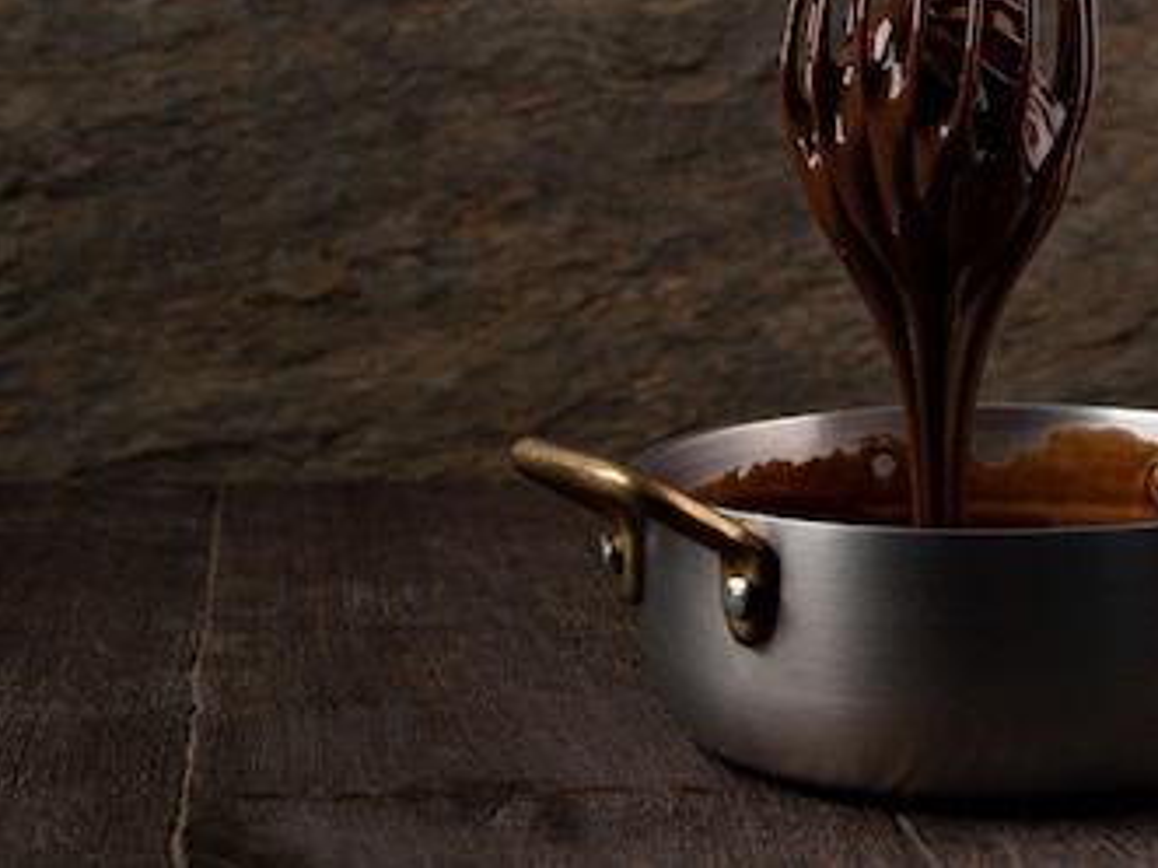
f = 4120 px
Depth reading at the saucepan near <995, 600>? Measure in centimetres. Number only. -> 81.8
